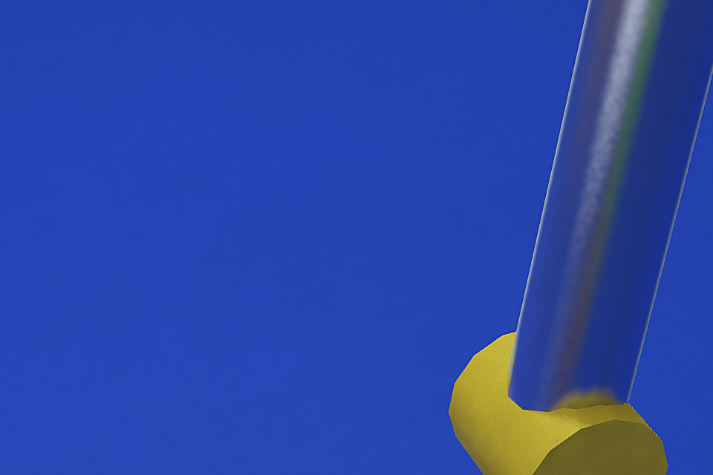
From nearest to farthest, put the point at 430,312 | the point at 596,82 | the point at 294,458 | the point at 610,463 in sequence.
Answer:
the point at 596,82
the point at 610,463
the point at 294,458
the point at 430,312

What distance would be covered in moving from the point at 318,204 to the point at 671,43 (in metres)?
0.516

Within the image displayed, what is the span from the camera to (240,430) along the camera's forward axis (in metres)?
0.905

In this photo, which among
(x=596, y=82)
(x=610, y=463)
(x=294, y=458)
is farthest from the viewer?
(x=294, y=458)

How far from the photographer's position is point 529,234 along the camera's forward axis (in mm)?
1042

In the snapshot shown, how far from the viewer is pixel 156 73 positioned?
4.066 ft

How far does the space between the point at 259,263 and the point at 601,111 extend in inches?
17.95

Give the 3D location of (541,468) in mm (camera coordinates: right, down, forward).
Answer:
(63, 79, 637)

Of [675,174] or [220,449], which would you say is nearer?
[675,174]

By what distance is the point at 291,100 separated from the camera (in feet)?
3.923

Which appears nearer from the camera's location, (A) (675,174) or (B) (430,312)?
(A) (675,174)

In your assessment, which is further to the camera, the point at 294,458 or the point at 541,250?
the point at 294,458

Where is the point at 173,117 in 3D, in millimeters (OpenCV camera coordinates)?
(-116, -76, 1185)

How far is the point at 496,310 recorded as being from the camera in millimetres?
980

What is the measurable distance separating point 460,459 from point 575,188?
0.289 m

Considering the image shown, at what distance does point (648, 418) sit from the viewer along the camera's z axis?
89.5cm

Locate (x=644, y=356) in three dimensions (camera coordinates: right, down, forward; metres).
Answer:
(0.145, 0.060, 0.937)

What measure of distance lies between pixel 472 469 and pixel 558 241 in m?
0.267

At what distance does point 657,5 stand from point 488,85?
620 millimetres

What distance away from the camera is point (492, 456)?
0.662m

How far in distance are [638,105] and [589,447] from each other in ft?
0.407

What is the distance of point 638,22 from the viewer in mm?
582

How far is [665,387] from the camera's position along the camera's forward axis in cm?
91.4
